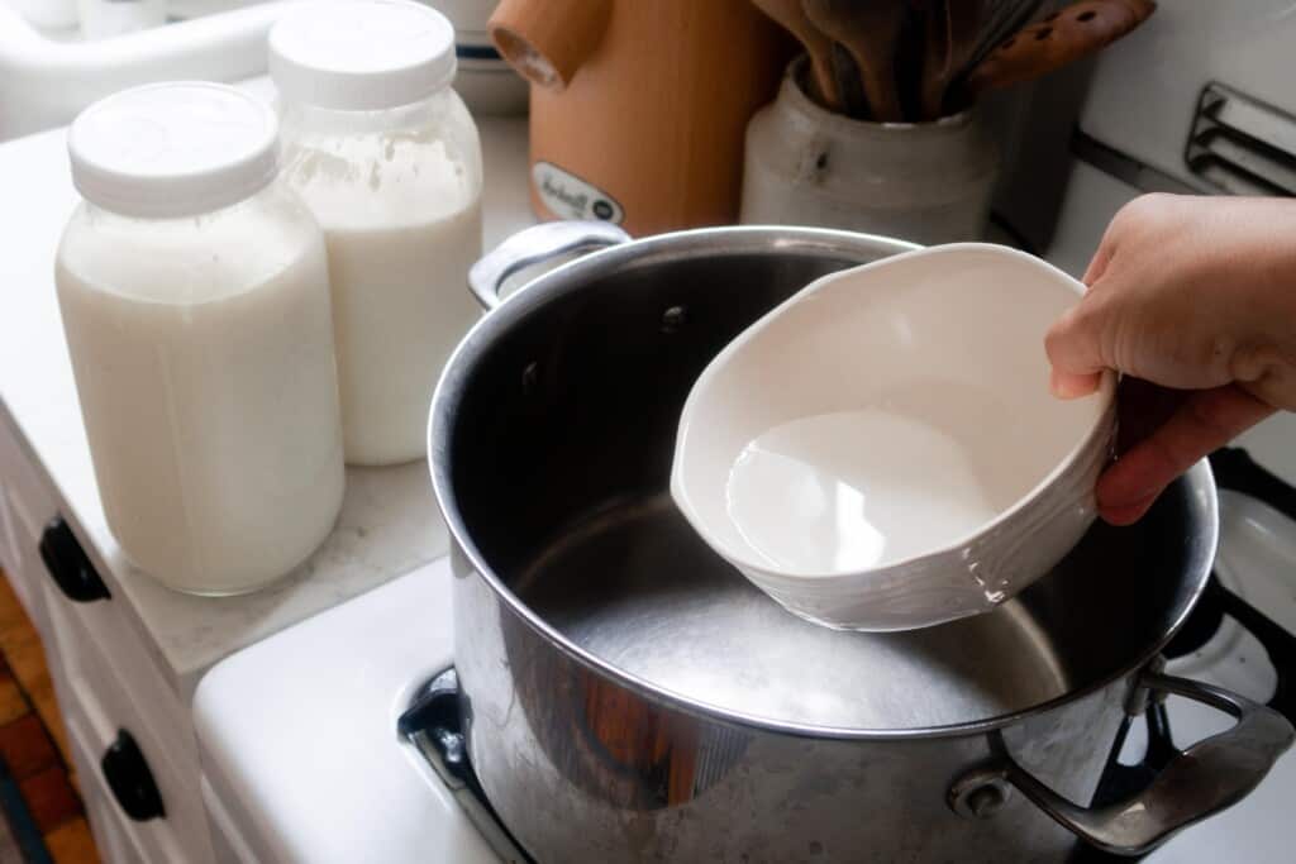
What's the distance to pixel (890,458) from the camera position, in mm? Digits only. 1054
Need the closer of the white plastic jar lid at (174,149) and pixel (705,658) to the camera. white plastic jar lid at (174,149)
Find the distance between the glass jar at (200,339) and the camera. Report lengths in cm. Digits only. 100.7
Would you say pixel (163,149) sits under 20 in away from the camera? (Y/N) N
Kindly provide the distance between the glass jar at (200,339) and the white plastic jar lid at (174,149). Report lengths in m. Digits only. 0.093
